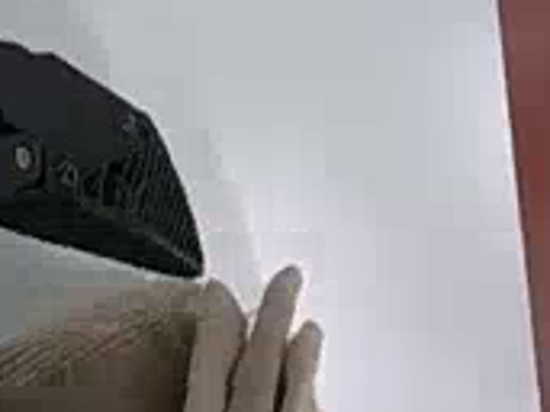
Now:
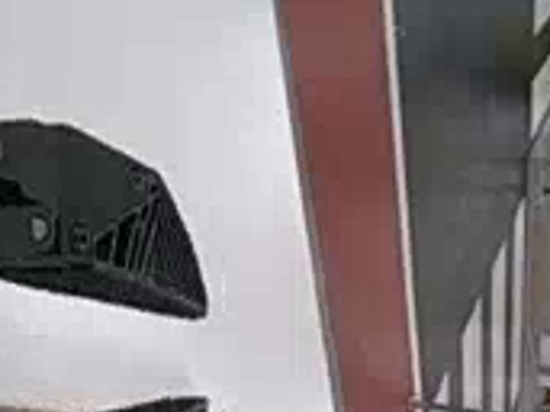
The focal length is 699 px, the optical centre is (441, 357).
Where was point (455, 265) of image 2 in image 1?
out of view
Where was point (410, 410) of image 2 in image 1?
out of view
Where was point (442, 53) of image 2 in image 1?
out of view
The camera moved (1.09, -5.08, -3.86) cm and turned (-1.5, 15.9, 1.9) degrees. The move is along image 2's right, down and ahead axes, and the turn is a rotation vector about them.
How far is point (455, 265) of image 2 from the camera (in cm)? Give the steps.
In image 1: out of view, so can't triangulate
Estimated depth ≈ 443.7 cm
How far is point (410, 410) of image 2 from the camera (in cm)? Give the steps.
In image 1: out of view, so can't triangulate
Estimated depth ≈ 393.9 cm
